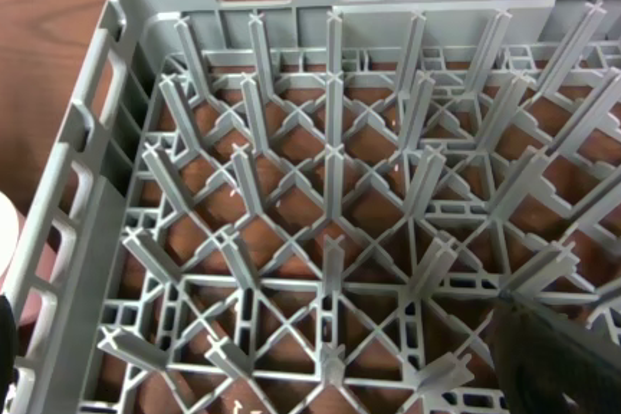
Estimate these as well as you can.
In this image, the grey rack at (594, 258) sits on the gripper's right.
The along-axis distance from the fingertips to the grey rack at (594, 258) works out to 16.8 cm.
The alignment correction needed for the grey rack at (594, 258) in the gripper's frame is 21.2 cm to the right and 10.3 cm down.
